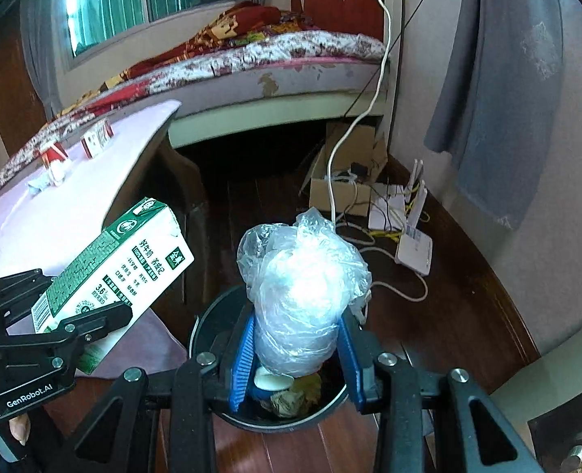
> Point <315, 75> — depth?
667 mm
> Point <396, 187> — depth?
867 mm
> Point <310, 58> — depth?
642 mm
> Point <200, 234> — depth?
687 mm
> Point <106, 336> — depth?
112 mm
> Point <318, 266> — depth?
110 mm
